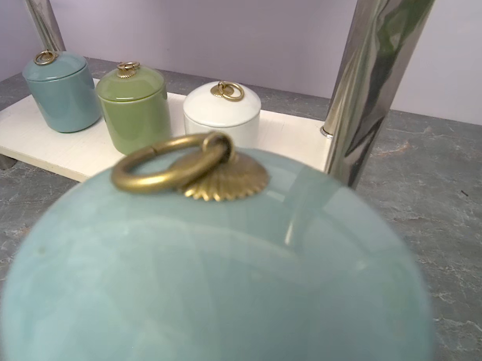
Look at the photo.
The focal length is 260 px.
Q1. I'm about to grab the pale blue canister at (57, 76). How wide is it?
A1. 2.9 in wide.

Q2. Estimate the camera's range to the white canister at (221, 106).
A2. The camera is 9.2 in from the white canister at (221, 106).

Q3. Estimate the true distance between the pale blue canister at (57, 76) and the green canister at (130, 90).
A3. Looks like 4.3 in.

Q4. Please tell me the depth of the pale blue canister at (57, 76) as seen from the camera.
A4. About 12.3 in from the camera.

